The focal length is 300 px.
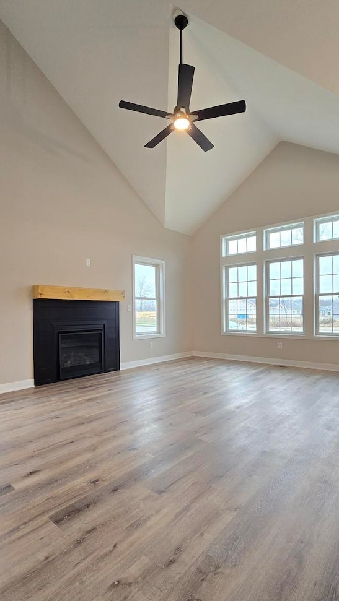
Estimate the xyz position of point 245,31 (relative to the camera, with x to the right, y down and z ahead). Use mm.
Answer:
(825, -2890, 3336)

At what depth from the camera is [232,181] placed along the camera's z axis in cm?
668

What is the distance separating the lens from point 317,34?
119 inches

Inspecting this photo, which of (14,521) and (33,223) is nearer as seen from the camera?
(14,521)

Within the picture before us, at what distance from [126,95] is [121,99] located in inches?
4.1

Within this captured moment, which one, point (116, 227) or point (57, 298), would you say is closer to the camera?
point (57, 298)

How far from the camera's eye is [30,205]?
4776 millimetres

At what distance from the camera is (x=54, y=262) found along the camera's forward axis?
504cm

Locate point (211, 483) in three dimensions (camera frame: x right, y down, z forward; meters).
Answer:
(0.27, 1.17, 1.84)

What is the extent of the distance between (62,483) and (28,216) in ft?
13.3

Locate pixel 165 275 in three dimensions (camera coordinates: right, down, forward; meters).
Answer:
(-0.08, -0.56, 6.99)

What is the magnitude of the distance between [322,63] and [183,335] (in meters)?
5.55

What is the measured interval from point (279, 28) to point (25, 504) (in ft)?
15.1

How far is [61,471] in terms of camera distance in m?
2.02

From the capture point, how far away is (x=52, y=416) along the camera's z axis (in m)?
3.19

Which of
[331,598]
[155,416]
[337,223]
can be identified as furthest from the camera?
[337,223]

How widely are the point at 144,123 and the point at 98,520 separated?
5.30 m

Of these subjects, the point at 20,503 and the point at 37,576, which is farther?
the point at 20,503

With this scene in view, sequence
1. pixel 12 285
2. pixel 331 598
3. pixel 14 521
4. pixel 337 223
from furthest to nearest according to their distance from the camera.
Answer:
pixel 337 223, pixel 12 285, pixel 14 521, pixel 331 598

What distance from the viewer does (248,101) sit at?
15.7ft

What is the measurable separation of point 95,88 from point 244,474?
550cm

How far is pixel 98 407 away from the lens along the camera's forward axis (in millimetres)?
3446

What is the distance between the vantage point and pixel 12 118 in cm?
462
